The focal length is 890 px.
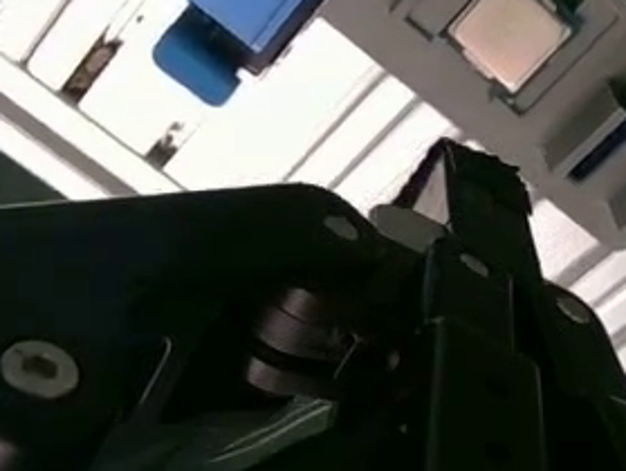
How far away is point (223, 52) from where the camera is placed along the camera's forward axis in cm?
16.8

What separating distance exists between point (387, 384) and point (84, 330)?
34 millimetres

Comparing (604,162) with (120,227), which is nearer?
(120,227)

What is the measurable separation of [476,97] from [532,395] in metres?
0.24

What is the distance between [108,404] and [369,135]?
0.906 feet

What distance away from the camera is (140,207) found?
104 millimetres

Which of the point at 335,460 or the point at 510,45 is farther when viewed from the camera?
the point at 510,45

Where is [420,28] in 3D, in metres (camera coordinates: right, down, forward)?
(0.037, -0.071, 0.305)

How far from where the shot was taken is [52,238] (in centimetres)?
9.5

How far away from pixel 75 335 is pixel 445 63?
0.832 feet

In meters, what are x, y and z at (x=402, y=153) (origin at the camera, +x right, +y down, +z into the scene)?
(0.036, -0.032, 0.349)

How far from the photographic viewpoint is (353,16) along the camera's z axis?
0.32 m

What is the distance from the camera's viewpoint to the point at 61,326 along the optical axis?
0.09m

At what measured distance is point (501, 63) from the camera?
30.7cm

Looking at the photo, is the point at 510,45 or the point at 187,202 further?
the point at 510,45

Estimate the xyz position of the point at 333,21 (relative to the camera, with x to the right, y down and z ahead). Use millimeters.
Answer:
(8, -76, 319)

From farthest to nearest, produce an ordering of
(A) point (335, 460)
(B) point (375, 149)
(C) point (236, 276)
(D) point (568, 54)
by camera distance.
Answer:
(B) point (375, 149) → (D) point (568, 54) → (C) point (236, 276) → (A) point (335, 460)

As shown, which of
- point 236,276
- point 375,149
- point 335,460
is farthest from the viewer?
point 375,149

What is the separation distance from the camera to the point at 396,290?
118 mm

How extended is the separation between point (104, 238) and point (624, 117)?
242 millimetres

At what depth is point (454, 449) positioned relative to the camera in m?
0.08

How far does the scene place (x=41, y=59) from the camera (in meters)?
0.35

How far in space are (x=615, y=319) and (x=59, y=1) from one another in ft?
0.84
